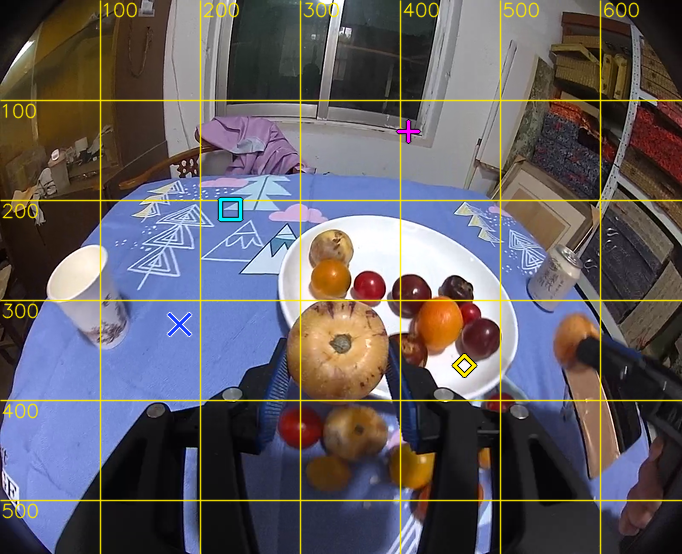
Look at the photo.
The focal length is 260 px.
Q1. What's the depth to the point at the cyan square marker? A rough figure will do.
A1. About 377 mm from the camera.

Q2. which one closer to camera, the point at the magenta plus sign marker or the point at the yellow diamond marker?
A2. The point at the yellow diamond marker sits closer.

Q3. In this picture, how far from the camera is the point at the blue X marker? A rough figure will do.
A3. Roughly 221 mm.

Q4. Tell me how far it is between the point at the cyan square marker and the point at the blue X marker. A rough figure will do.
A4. Approximately 219 mm.

